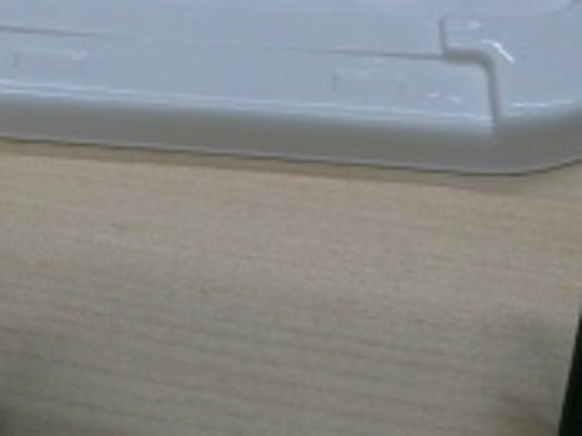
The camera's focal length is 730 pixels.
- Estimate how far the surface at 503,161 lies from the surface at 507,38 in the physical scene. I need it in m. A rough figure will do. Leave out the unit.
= 0.02
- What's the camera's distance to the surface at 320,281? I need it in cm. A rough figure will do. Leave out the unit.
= 12
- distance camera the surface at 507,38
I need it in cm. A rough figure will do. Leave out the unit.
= 13
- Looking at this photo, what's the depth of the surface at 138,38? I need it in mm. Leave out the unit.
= 126
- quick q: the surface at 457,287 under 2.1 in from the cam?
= no
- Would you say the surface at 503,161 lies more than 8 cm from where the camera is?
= yes
